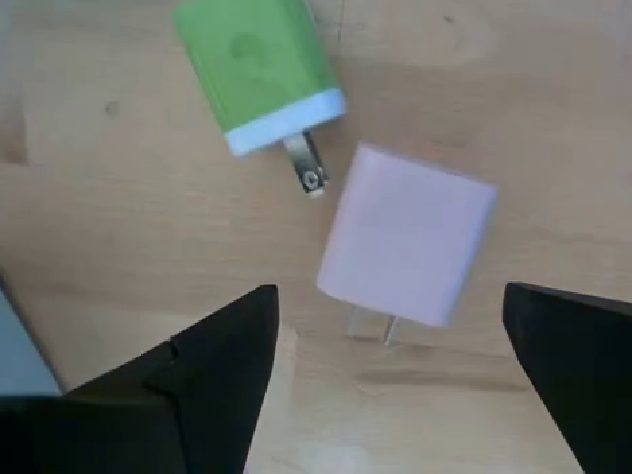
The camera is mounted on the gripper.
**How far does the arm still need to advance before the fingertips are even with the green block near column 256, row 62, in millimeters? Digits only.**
17

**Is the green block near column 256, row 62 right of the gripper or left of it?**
left

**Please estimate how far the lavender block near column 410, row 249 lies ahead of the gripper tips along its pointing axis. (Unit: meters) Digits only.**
0.014

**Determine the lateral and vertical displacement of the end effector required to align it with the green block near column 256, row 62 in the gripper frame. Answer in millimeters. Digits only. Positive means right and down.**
(-34, -57)

